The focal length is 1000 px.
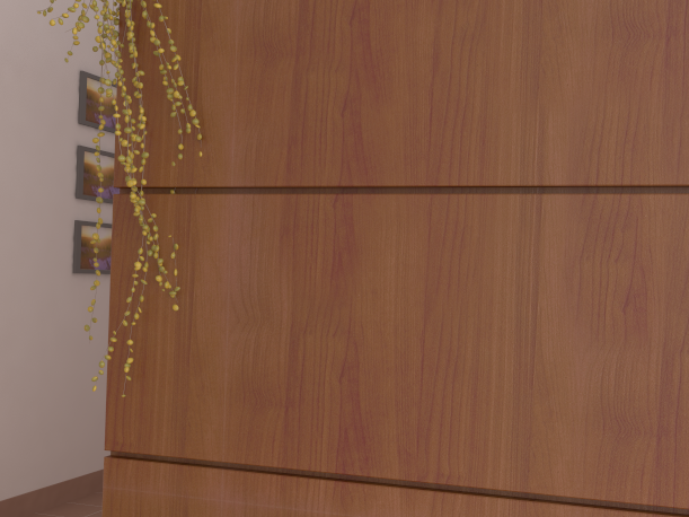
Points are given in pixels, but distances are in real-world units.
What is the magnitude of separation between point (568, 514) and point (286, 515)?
39cm

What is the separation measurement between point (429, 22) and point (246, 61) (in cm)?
27

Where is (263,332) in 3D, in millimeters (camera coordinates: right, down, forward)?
(-117, 106, 1431)

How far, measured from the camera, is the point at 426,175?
1.36 metres

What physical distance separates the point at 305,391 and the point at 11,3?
3.31 m

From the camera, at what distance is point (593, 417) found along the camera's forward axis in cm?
128

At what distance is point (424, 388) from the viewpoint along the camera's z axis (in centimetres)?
135

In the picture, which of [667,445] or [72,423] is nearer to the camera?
[667,445]

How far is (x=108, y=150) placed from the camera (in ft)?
16.1

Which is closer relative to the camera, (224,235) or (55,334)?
(224,235)

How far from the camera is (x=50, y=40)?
14.5 feet

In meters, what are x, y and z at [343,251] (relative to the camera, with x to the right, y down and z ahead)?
(0.00, -0.01, 1.40)

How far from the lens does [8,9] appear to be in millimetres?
4146

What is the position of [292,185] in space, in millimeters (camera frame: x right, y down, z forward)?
(-74, -104, 1424)

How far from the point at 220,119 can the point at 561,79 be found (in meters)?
0.49

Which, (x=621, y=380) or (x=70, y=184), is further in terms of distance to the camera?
(x=70, y=184)

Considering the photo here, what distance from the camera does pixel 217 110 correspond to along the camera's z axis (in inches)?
57.7

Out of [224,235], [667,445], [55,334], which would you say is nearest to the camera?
[667,445]

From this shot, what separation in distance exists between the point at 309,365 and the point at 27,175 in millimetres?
3216

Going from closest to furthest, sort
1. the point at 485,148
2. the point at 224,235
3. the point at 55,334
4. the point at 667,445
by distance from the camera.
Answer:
the point at 667,445, the point at 485,148, the point at 224,235, the point at 55,334

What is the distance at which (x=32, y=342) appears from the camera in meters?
4.35

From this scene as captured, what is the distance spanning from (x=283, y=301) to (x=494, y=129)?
0.38 m

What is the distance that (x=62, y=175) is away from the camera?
4539 mm
